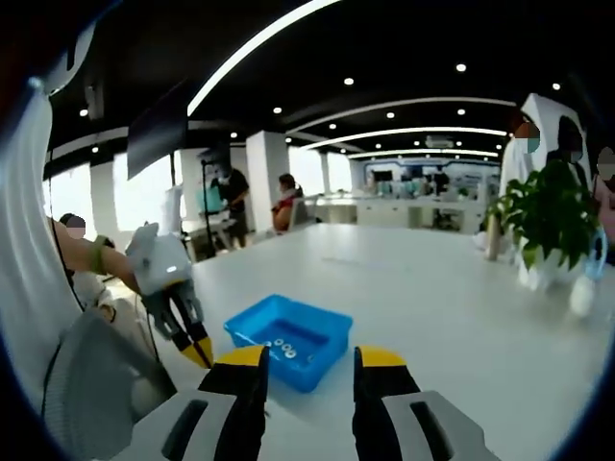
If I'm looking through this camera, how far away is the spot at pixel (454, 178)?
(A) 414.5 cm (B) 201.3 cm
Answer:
A
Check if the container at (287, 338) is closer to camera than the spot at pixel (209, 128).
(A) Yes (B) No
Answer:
A
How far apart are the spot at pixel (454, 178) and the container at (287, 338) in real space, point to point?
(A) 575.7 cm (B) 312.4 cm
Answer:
A
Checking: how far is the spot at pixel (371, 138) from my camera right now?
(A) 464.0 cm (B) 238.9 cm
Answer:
A
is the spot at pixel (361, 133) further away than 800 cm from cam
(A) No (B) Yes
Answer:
A
